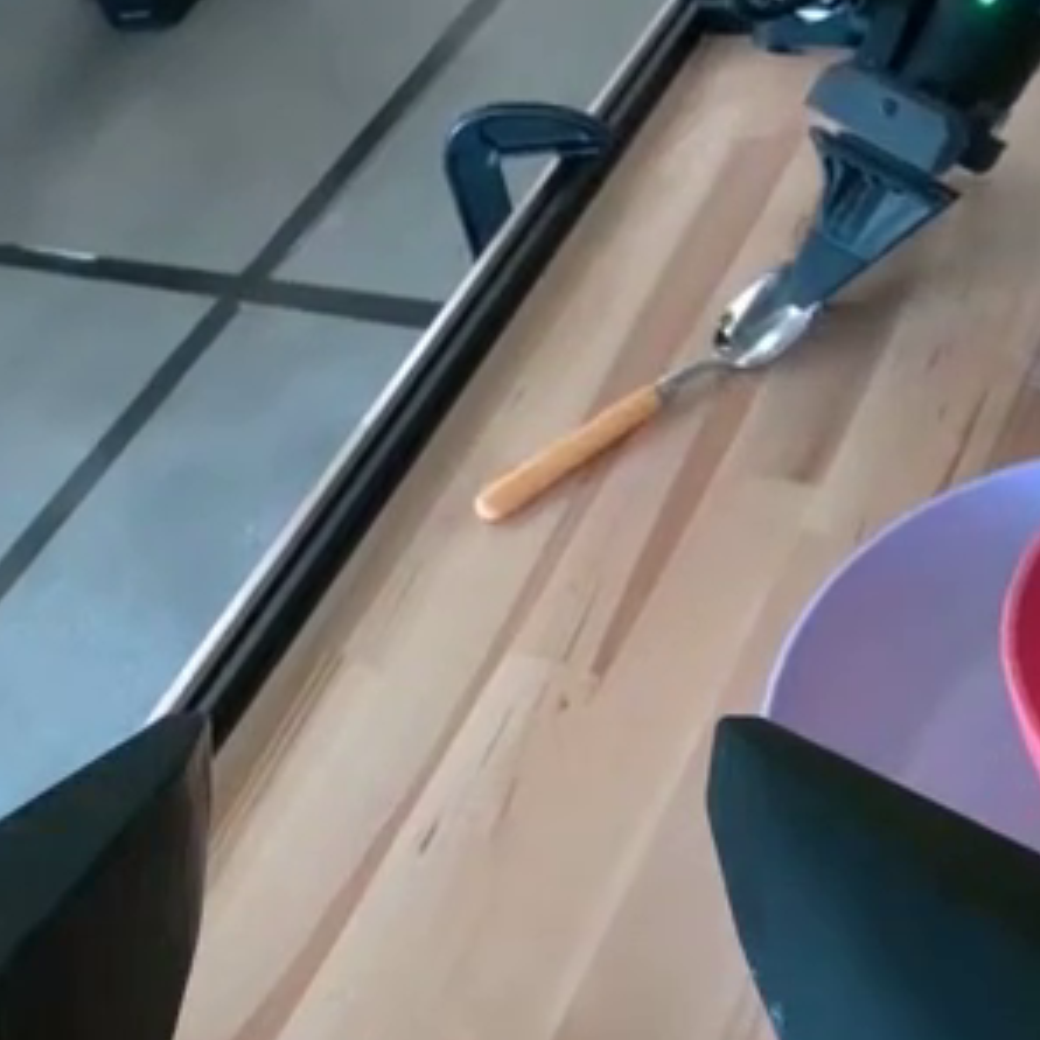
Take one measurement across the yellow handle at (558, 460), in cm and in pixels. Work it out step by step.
Real span ≈ 10.1 cm
Edge pixels: (478, 514), (659, 393)
Span in pixels = √((659 − 478)² + (514 − 393)²) = 218 px
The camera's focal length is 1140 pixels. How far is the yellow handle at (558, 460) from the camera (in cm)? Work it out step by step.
Depth = focal length × real span / span in pixels = 1140 × 10.1 / 218 = 52.8 cm
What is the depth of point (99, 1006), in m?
0.07
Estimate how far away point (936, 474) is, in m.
0.45
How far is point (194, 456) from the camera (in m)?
2.03
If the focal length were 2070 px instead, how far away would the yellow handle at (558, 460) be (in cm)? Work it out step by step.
Depth = focal length × real span / span in pixels = 2070 × 10.1 / 218 = 95.9 cm
